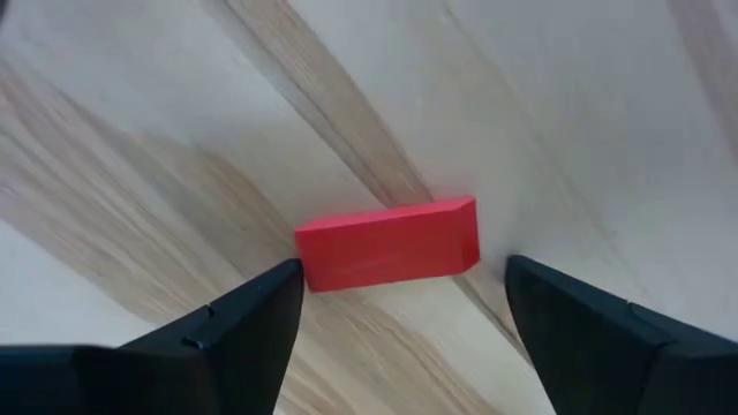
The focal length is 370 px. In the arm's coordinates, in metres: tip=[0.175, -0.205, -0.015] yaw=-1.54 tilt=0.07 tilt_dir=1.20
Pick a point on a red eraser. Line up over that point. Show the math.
Red eraser: at (413, 242)
Going straight down, the gripper lands at: (405, 275)
Error right in the image ≈ 0.001 m
Error up in the image ≈ 0.015 m
Image right, in the arm's axes = (cos(yaw), sin(yaw)) = (cos(-1.54), sin(-1.54)) = (0.031, -1.000)
Image up, in the arm's axes = (-sin(yaw), cos(yaw)) = (1.000, 0.031)
Move = error right × image right + error up × image up = 0.001 × (0.031, -1.000) + 0.015 × (1.000, 0.031) = (0.015, -0.001) m
New position = tip + move = (0.175, -0.205) + (0.015, -0.001) = (0.190, -0.206) m
Distance to move = √(0.015² + (-0.001)²) = 0.015 m
Already lined up (within 0.02 m)? 0.015 < 0.02, so yes
